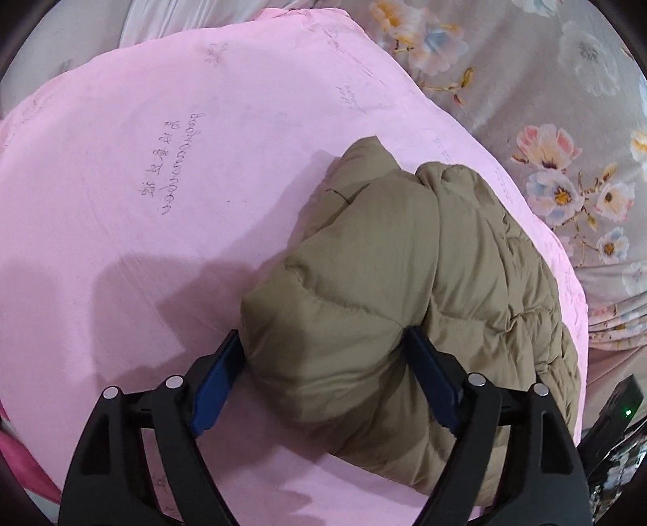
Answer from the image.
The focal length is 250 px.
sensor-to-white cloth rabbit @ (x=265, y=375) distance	Not in view.
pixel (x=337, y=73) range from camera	32.5 cm.
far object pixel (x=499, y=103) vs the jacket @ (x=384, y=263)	Pixel (x=499, y=103).
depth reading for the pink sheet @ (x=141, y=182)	12.4 cm.
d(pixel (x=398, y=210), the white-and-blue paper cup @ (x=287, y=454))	White-and-blue paper cup not found.
